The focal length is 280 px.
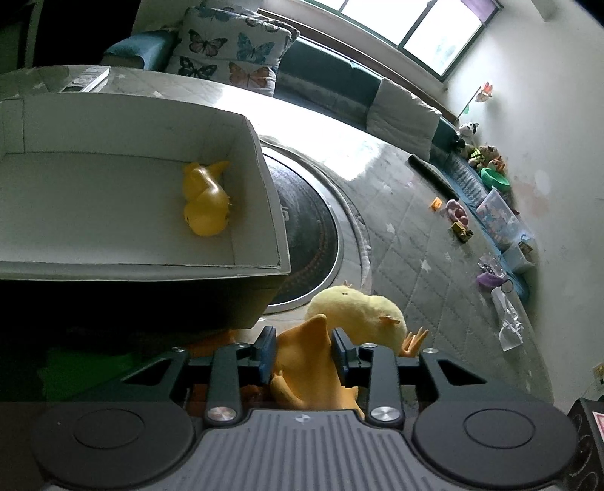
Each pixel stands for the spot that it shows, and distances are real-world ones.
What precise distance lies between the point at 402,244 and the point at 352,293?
20.9 centimetres

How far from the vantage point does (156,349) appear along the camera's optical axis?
6.05 inches

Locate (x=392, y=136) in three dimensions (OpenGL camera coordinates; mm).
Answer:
(625, 922, -1782)

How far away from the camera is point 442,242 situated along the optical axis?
1.449ft

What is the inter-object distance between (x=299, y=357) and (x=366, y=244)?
0.686 ft

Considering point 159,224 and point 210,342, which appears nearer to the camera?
point 210,342

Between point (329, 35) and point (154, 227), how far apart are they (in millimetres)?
2314

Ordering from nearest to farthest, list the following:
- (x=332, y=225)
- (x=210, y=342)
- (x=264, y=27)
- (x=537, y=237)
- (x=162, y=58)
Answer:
1. (x=210, y=342)
2. (x=332, y=225)
3. (x=162, y=58)
4. (x=264, y=27)
5. (x=537, y=237)

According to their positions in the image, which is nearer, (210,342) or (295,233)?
(210,342)

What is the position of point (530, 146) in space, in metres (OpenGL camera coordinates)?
(1.783, 0.940, -1.518)

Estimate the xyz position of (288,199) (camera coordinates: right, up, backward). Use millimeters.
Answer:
(-19, 76, -317)

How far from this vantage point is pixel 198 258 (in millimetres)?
206

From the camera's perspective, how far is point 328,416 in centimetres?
6.1

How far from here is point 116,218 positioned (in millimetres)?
189

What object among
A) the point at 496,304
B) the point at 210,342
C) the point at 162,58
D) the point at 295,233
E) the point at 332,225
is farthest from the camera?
the point at 162,58

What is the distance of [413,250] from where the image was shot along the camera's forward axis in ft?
1.225

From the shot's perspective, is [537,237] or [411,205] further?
[537,237]

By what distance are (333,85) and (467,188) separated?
1.296m

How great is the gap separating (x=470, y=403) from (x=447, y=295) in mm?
331

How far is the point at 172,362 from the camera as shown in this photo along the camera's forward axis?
0.082 metres

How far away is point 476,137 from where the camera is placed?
6.589 feet

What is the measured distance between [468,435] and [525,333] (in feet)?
1.869

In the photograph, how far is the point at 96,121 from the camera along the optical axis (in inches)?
7.24
